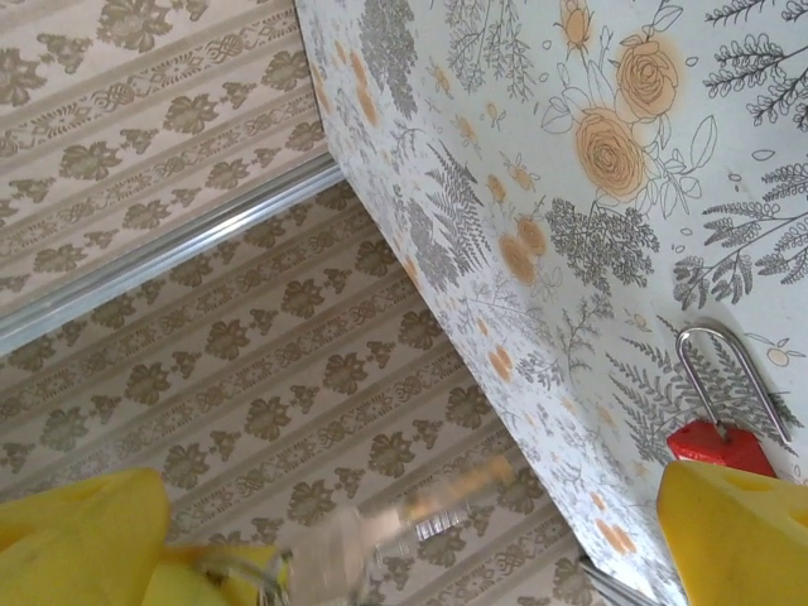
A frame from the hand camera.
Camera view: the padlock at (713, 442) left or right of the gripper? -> right
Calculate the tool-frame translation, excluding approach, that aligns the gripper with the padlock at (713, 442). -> 14.2 cm to the right and 8.3 cm down
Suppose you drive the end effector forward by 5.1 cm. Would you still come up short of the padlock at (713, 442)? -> Yep
